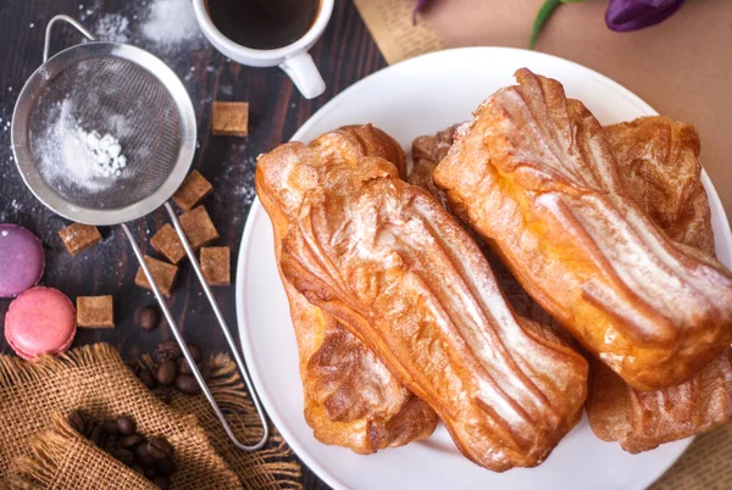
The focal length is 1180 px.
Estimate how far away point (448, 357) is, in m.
0.482
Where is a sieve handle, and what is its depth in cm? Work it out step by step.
Pixel: (186, 346)
Edge pixels: (166, 202), (256, 449)
Span in the image = sqrt((256 - 166)^2 + (449 - 202)^2) = 263 px
True span ≈ 13.1 cm
Depth = focal length * true span / span in the image = 1180 * 13.1 / 263 = 58.8 cm
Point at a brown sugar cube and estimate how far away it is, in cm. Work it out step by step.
Pixel: (159, 274)
Edge pixels: (138, 271), (175, 279)
Span in the image = sqrt((175 - 138)^2 + (279 - 271)^2) = 38 px
True span ≈ 1.9 cm
Depth = focal length * true span / span in the image = 1180 * 1.9 / 38 = 59.0 cm
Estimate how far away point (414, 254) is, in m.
0.484
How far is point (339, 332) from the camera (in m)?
0.520
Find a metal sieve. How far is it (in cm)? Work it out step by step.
Pixel: (144, 140)
Edge pixels: (53, 20), (258, 447)
Span in the image = sqrt((258 - 53)^2 + (447 - 20)^2) = 474 px
True span ≈ 24.4 cm
Depth = focal length * true span / span in the image = 1180 * 24.4 / 474 = 60.7 cm
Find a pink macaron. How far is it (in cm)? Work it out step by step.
Pixel: (40, 323)
Edge pixels: (10, 345), (70, 300)
Span in the image = sqrt((70 - 10)^2 + (345 - 300)^2) = 75 px
True span ≈ 3.8 cm
Depth = focal length * true span / span in the image = 1180 * 3.8 / 75 = 59.8 cm
